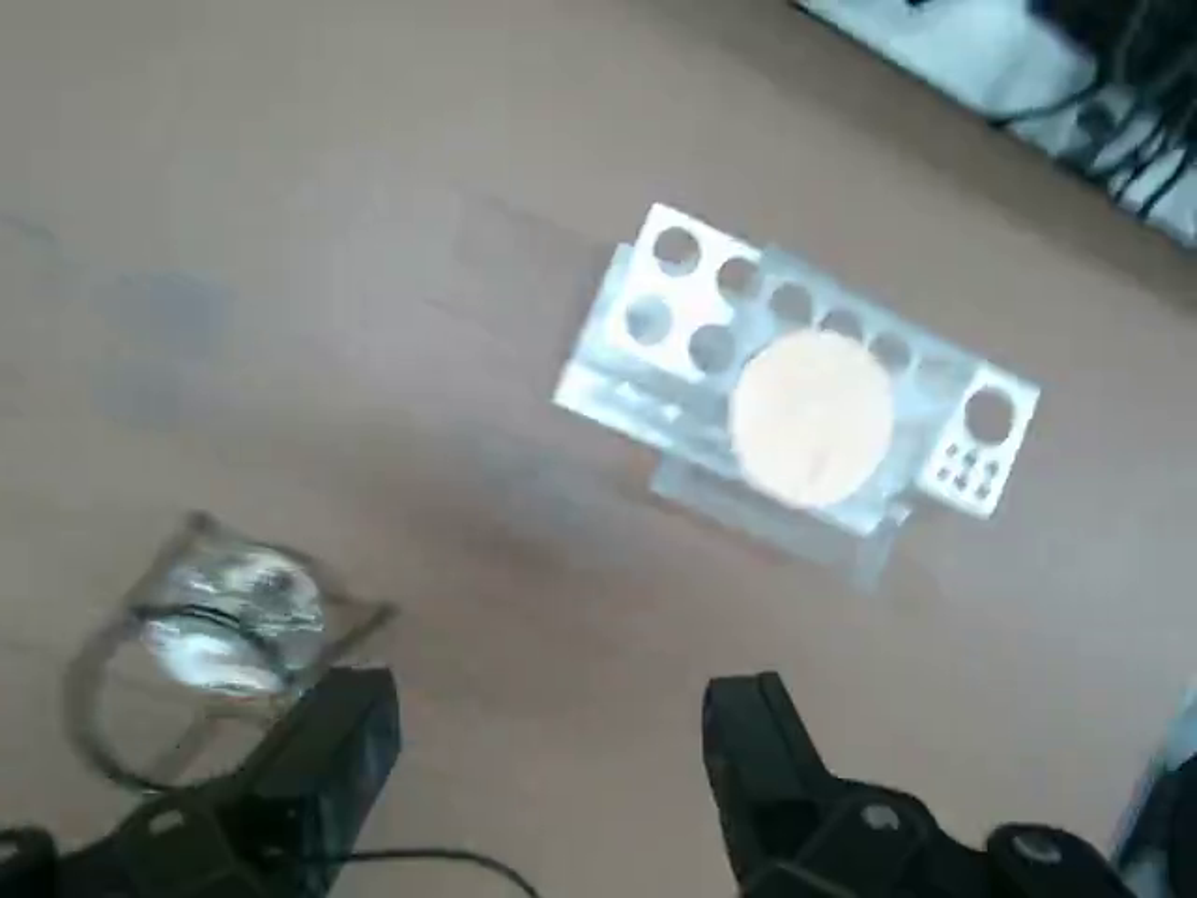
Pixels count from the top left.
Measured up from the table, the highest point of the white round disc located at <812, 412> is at 100 millimeters.
